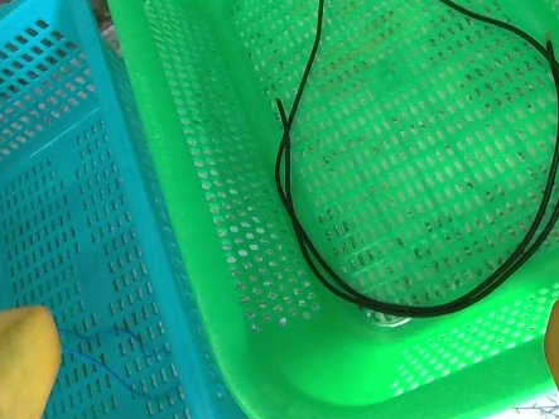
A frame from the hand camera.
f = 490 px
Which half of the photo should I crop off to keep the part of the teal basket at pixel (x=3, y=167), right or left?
right
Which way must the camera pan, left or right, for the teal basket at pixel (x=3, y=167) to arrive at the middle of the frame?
left
